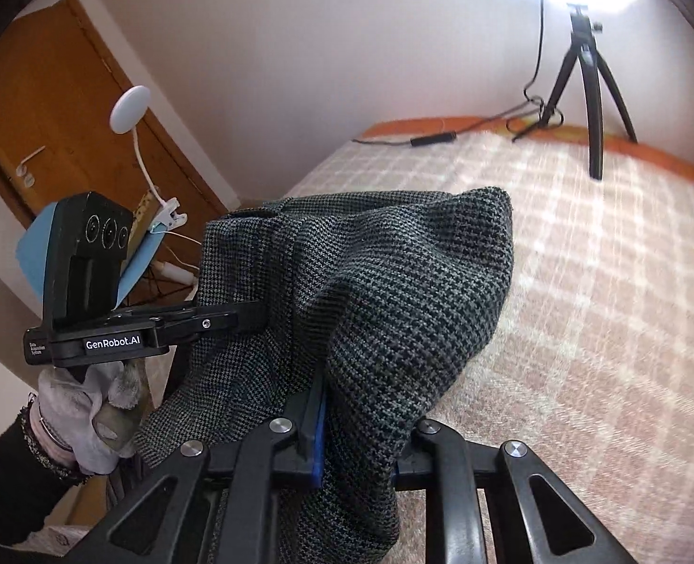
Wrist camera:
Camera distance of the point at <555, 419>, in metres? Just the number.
0.118

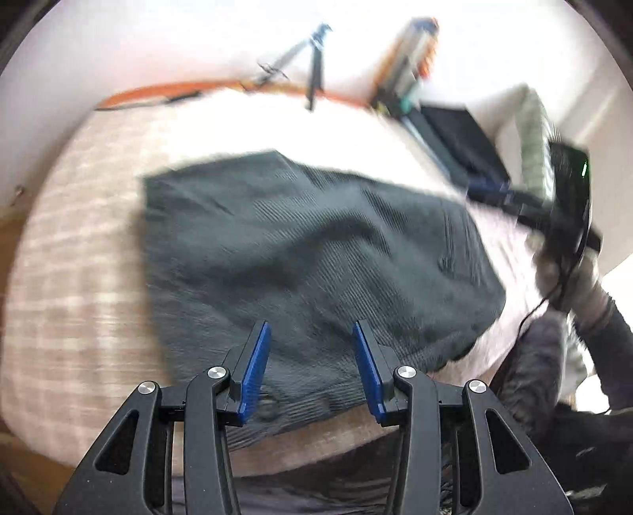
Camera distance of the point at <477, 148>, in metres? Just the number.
0.435

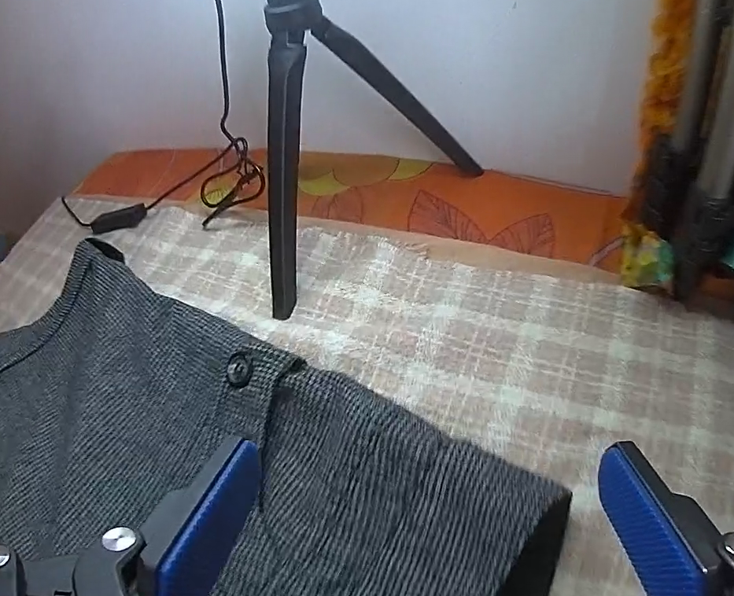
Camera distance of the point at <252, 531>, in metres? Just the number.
0.189

